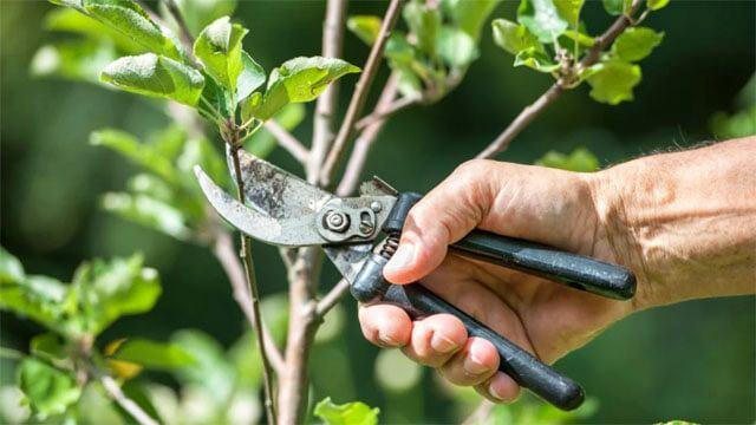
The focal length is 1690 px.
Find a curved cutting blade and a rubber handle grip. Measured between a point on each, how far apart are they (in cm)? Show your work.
Curved cutting blade: at (265, 222), depth ~ 75.5 cm
Rubber handle grip: at (506, 347), depth ~ 75.7 cm
Gap in the image plane ~ 12.1 cm
Depth gap = 75.7 - 75.5 = 0.2 cm
Total distance = sqrt(gap in the image plane**2 + depth gap**2) = sqrt(12.1**2 + 0.2**2) = 12.1 cm
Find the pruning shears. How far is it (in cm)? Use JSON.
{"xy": [376, 244], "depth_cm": 79.2}
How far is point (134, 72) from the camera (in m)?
0.68
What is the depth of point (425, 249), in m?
0.76
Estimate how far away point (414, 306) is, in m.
0.78
